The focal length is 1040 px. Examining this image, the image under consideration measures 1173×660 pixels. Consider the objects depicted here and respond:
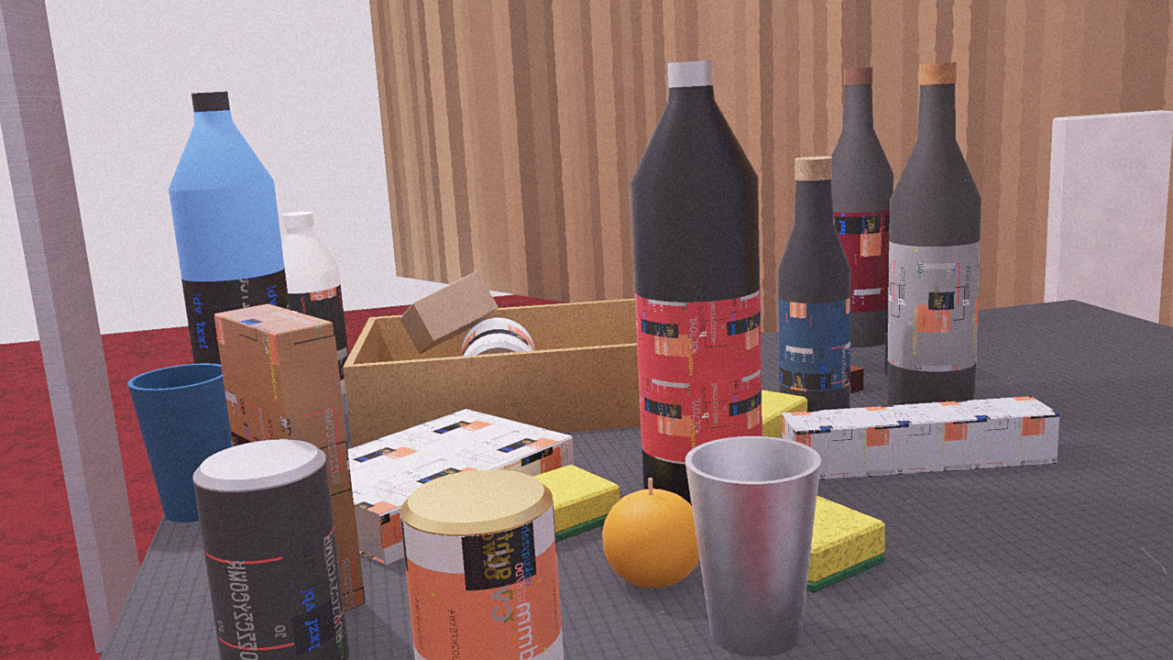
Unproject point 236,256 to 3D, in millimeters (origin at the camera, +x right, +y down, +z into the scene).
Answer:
(-296, -63, 881)

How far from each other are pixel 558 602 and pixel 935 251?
0.52 m

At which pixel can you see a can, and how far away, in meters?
(271, 553), 0.515 meters

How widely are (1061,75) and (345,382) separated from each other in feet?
10.50

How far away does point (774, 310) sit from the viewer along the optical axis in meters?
4.42

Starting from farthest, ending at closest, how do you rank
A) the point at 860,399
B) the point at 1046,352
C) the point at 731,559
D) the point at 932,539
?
1. the point at 1046,352
2. the point at 860,399
3. the point at 932,539
4. the point at 731,559

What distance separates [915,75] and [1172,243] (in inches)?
41.04

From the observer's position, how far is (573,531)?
2.331 feet

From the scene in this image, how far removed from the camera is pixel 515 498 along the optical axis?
49.7cm

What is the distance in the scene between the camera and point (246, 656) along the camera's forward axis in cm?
52.7

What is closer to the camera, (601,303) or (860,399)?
(860,399)

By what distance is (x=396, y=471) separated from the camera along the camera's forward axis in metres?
0.75

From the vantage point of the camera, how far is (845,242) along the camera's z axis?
1131 millimetres

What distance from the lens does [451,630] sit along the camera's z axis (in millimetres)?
483

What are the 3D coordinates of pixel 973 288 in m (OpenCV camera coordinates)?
(0.335, -0.036, 0.899)

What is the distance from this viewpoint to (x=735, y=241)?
690mm

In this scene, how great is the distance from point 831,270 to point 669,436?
0.740 ft

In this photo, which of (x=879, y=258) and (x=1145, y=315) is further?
(x=1145, y=315)
